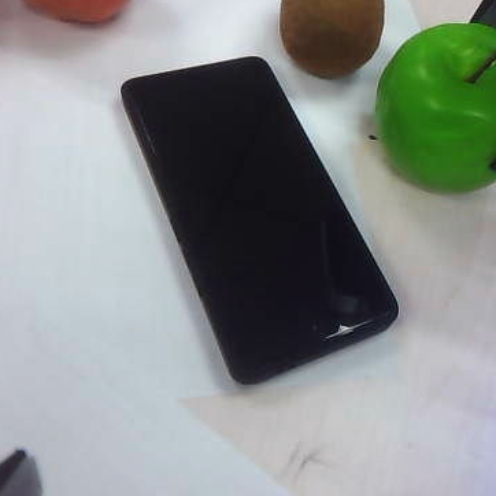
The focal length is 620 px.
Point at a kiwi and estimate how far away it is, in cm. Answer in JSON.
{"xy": [333, 13], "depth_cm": 32.0}
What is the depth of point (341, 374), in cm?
27.0
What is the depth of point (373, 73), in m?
0.370
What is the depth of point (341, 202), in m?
0.304
